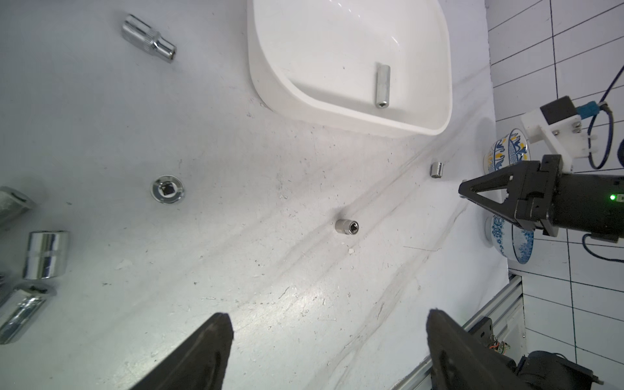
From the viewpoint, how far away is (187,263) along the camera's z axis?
17.3cm

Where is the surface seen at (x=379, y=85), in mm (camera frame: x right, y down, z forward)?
(78, -133, 284)

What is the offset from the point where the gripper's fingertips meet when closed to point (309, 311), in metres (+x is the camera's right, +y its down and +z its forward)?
(-0.011, 0.066, 0.138)

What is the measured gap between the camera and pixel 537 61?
1.559 ft

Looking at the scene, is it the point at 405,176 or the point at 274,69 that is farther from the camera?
the point at 405,176

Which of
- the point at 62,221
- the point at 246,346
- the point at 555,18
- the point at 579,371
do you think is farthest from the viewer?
the point at 555,18

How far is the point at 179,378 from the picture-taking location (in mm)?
64

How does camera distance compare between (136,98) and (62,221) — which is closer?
(62,221)

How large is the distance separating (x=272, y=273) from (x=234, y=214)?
64 millimetres

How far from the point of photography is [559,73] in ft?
1.480

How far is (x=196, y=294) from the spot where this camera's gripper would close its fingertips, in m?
0.131

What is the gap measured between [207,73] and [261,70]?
0.057 m

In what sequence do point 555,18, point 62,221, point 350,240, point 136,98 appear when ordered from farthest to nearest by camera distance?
1. point 555,18
2. point 350,240
3. point 136,98
4. point 62,221

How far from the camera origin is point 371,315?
28.3cm

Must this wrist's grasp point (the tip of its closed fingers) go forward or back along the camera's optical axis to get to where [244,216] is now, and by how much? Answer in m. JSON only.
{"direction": "forward", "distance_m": 0.103}

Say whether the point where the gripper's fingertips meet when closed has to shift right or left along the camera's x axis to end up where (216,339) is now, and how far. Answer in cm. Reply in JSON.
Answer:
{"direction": "left", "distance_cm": 4.0}

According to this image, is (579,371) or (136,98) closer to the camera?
(136,98)

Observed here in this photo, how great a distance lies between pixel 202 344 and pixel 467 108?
0.539m

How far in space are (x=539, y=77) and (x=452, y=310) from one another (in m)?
0.503

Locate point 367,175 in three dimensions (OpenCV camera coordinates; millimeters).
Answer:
(62, -23, 284)

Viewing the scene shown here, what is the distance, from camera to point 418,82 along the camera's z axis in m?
0.302

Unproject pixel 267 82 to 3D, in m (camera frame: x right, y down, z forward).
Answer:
(-0.040, -0.080, 0.166)

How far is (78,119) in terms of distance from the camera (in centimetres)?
14.2

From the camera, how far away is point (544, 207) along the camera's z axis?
211 millimetres

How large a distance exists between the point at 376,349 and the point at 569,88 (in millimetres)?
604

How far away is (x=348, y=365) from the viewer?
26.1cm

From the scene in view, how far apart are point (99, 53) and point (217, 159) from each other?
0.096 m
